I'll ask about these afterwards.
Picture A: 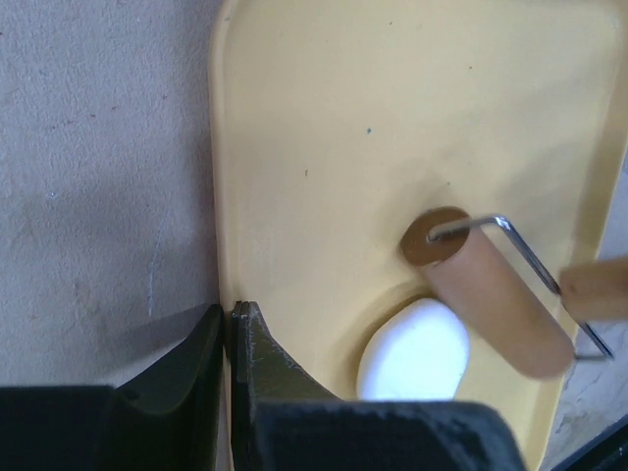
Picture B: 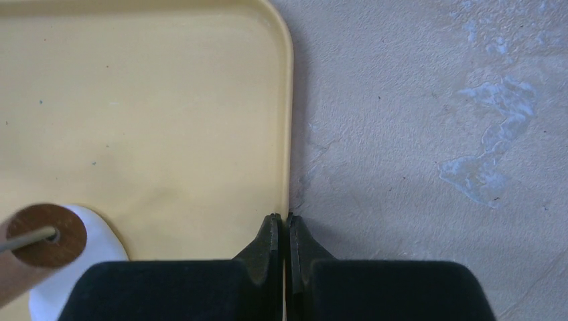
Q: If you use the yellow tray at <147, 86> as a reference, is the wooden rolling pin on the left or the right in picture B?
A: Left.
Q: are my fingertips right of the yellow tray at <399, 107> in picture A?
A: No.
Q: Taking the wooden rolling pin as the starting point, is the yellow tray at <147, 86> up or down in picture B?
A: Up.
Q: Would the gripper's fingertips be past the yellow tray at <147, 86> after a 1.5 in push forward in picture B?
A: No.
